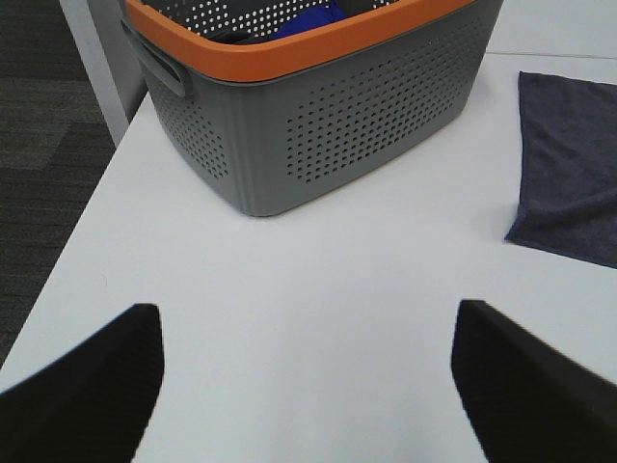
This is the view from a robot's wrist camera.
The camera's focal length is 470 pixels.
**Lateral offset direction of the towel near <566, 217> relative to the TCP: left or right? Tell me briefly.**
The towel near <566, 217>? right.

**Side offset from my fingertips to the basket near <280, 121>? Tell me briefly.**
I'd say 1.7 cm left.

